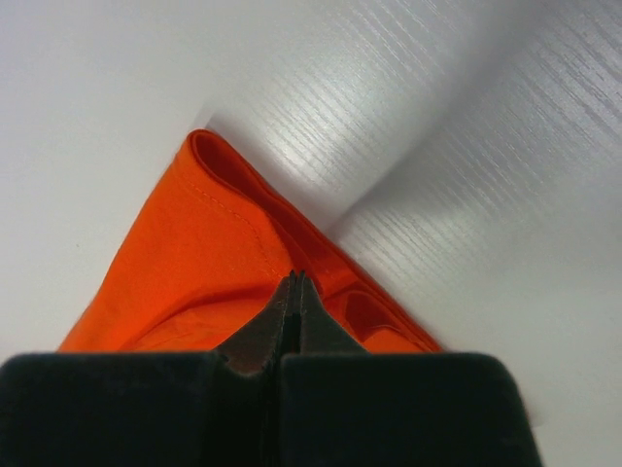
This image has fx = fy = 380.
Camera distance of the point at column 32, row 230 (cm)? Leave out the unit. 25.4
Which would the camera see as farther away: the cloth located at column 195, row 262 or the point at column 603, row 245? cloth located at column 195, row 262
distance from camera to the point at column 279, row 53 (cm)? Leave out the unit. 13.6
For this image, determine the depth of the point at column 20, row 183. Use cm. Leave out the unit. 23.1
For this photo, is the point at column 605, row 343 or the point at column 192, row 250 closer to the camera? point at column 605, row 343
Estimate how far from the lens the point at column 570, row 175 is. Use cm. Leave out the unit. 12.4
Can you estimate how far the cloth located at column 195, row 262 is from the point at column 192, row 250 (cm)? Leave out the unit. 0.7
